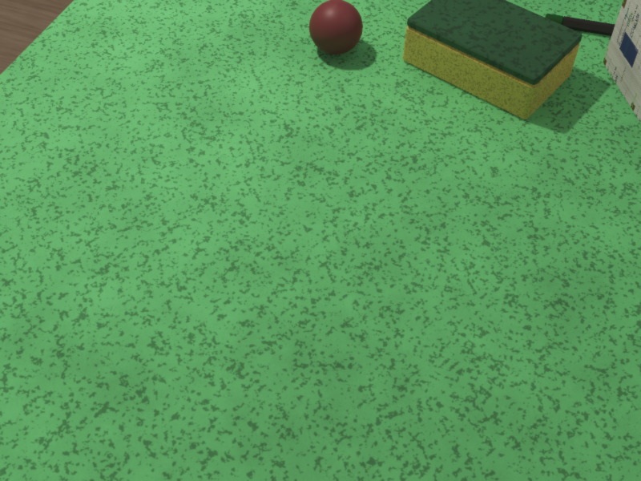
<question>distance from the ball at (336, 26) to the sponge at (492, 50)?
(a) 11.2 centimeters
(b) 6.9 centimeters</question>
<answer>a</answer>
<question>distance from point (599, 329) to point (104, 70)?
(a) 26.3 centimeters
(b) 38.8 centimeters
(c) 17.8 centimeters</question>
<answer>b</answer>
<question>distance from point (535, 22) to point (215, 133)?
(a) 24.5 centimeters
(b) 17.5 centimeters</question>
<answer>a</answer>
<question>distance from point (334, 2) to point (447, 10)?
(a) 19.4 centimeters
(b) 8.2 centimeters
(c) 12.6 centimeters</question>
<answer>b</answer>
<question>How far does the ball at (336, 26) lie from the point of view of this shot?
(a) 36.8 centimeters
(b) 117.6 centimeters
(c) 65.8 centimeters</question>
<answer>c</answer>
